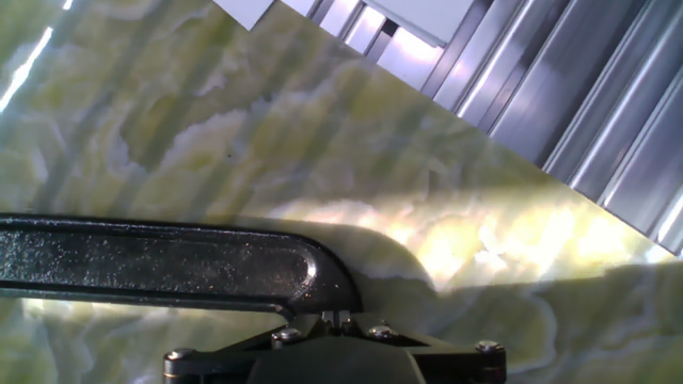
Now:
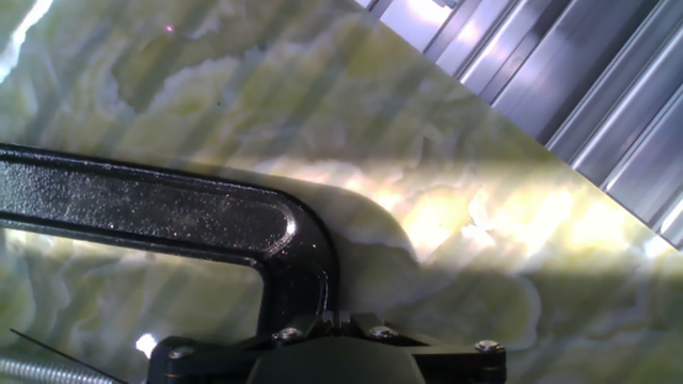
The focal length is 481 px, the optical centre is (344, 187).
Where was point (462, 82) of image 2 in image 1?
[460, 116]
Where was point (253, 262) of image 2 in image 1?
[279, 308]
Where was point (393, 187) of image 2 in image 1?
[405, 220]
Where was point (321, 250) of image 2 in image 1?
[343, 289]
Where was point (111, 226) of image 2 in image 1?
[132, 286]
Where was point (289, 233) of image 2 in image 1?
[311, 275]
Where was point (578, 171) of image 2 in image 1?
[576, 189]
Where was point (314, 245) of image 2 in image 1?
[336, 285]
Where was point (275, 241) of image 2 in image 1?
[298, 285]
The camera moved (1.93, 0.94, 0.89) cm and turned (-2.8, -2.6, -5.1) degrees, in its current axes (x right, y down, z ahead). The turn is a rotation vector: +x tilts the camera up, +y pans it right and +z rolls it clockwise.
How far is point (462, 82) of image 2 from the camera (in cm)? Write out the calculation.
Match in image 1: (460, 116)
Lens distortion: small
Corrected for the turn = (460, 116) rotated by (2.8, 2.6, 5.1) degrees = (491, 103)
Disparity in x = 491 - 462 = 29 px
Pixels from centre = 491 - 344 = 147 px
Depth = (focal length * move right - pixels from centre * move ahead) / disparity = (481 * 1.93 - 147 * 0.89) / 29 = (928.33 - 130.83) / 29 = 797.5 / 29 = 27.5 cm
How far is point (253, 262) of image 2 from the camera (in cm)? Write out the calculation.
Match in image 1: (279, 308)
Lens distortion: small
Corrected for the turn = (279, 308) rotated by (2.8, 2.6, 5.1) degrees = (292, 278)
Disparity in x = 292 - 253 = 39 px
Pixels from centre = 292 - 344 = -52 px
Depth = (focal length * move right - pixels from centre * move ahead) / disparity = (481 * 1.93 - (-52) * 0.89) / 39 = (928.33 - (-46.28)) / 39 = 974.61 / 39 = 25.0 cm
